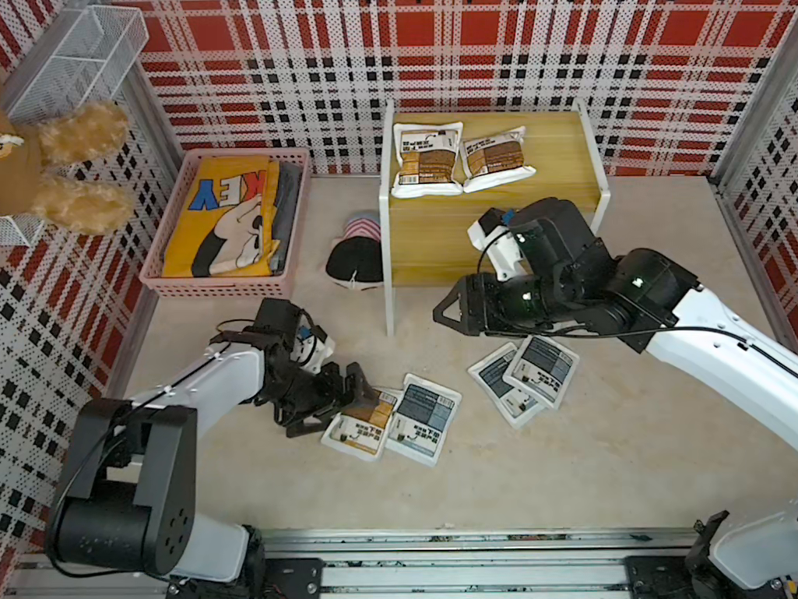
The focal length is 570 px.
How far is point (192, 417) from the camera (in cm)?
46.8
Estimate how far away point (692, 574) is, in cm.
67.0
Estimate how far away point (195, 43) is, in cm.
102.7
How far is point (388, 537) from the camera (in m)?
0.818
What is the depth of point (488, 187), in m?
0.741
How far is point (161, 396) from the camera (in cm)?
50.0
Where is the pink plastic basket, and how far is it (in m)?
(232, 223), 1.069 m
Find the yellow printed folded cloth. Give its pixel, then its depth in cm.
(226, 223), 106.8 cm
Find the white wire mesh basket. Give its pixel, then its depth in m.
(86, 58), 0.792 m
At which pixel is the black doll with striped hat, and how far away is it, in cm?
(360, 272), 98.5 cm
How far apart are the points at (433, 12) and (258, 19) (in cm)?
30.5
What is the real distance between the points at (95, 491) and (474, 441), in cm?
55.0
